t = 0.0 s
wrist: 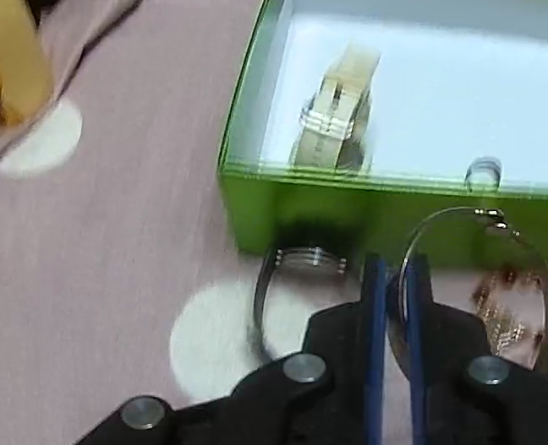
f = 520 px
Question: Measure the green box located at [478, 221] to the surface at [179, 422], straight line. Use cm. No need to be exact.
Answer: 16 cm

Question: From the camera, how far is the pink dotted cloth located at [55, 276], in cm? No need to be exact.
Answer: 26 cm

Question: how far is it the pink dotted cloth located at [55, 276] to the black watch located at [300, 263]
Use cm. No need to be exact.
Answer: 13 cm

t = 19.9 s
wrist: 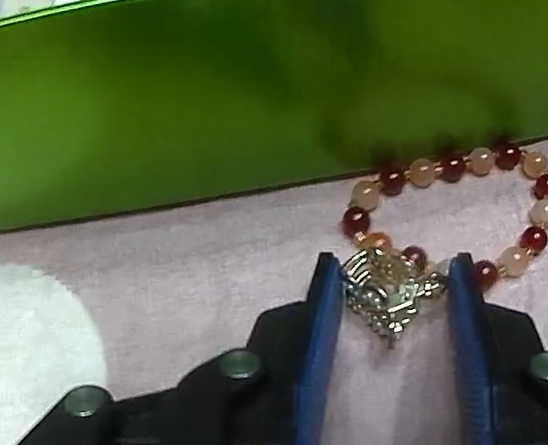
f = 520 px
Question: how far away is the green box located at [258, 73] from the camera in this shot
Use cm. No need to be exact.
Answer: 11 cm

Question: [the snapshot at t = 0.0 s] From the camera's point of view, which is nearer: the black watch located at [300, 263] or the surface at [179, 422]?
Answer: the surface at [179, 422]

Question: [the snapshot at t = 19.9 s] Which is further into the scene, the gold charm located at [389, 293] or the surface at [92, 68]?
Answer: the gold charm located at [389, 293]

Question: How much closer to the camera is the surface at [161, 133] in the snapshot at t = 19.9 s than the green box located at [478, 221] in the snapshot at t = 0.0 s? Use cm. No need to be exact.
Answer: 8 cm

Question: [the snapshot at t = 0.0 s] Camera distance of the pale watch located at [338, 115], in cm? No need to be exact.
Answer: 23 cm

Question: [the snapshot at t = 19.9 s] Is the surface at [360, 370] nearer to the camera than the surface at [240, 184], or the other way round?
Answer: the surface at [360, 370]

